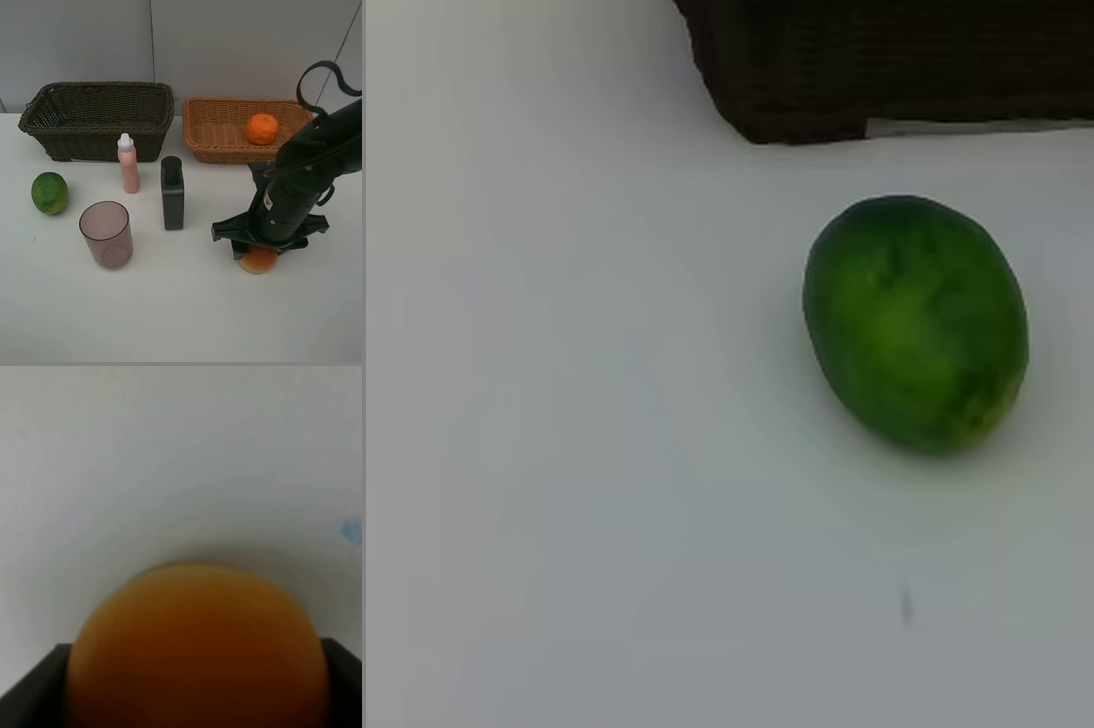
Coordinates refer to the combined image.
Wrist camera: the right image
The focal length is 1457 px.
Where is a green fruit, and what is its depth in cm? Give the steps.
Location: (916, 329)
Endpoints: (857, 203), (977, 442)
Size in the image = √((977 - 857)² + (442 - 203)²) = 267 px
True size ≈ 8.3 cm
Distance = focal length · true size / size in the image = 1457 · 8.3 / 267 = 45.3 cm
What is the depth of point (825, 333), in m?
0.44
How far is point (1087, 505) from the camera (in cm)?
44.3
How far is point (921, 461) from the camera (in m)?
0.45
